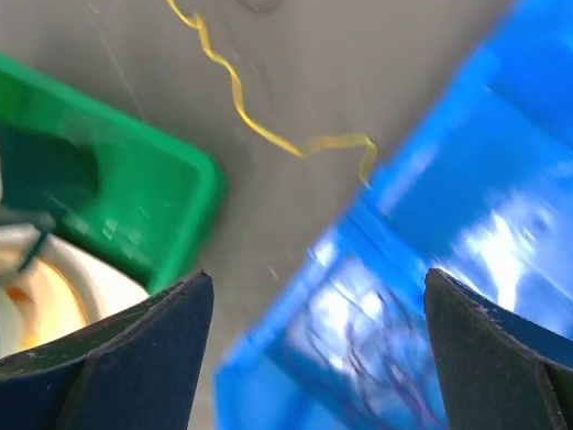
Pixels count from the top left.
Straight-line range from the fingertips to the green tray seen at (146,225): 27.4 centimetres.
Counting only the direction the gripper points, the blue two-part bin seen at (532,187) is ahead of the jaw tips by 14.4 centimetres.
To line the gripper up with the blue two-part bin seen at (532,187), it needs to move 15.7 centimetres right.
